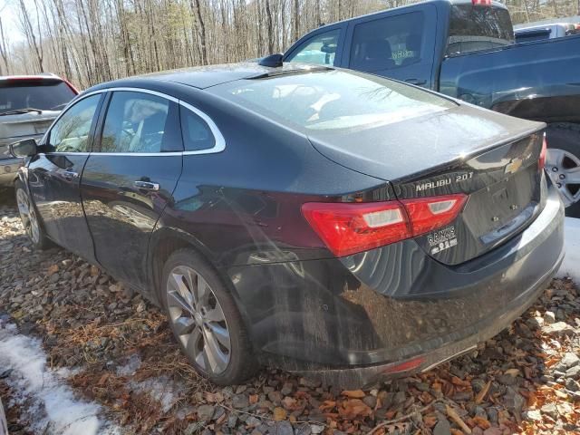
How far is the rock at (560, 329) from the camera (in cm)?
256.8
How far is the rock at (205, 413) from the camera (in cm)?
223.0
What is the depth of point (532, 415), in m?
2.04
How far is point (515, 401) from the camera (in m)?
2.11
